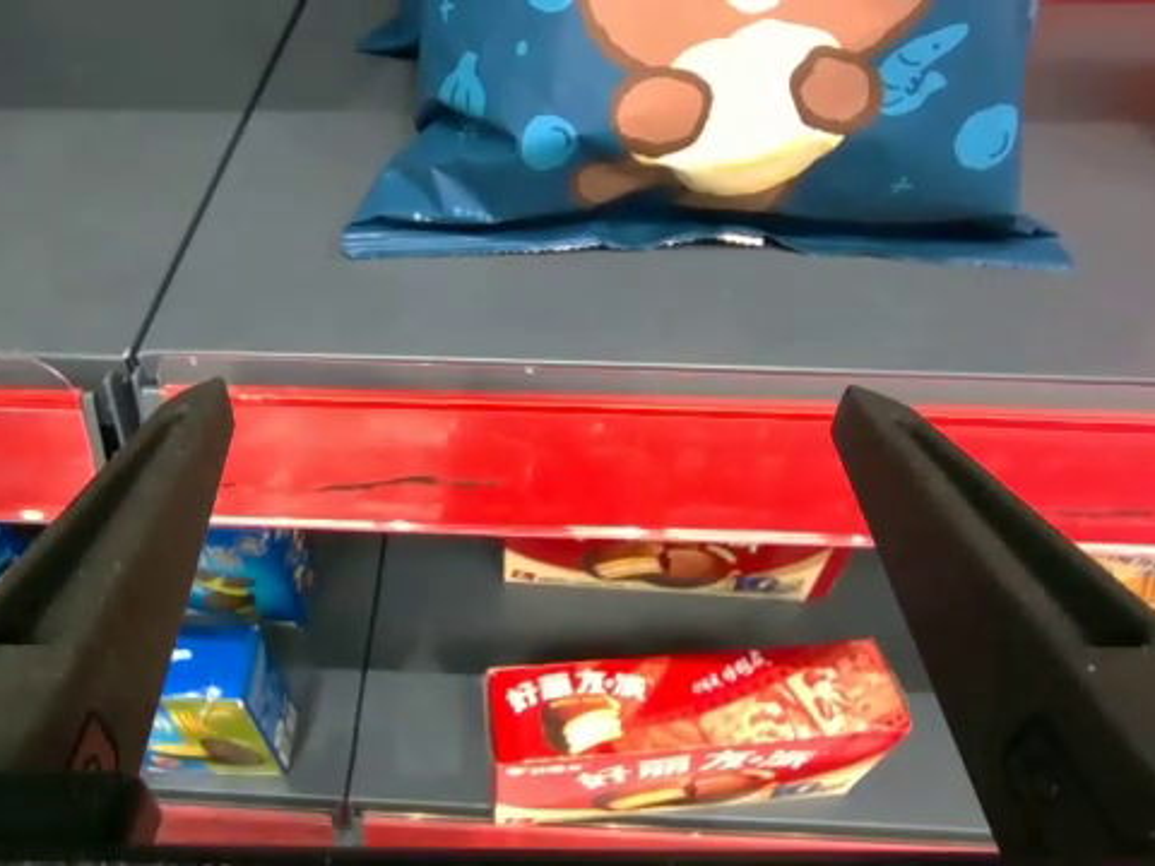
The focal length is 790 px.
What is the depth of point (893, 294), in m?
0.224
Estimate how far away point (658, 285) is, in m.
0.228
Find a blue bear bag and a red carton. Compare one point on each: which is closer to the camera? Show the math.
Blue bear bag: at (703, 109), depth ≈ 19.8 cm
Red carton: at (691, 710), depth ≈ 46.3 cm
Compare the depths: 19.8 < 46.3
Closer to the camera: blue bear bag
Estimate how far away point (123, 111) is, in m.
0.292
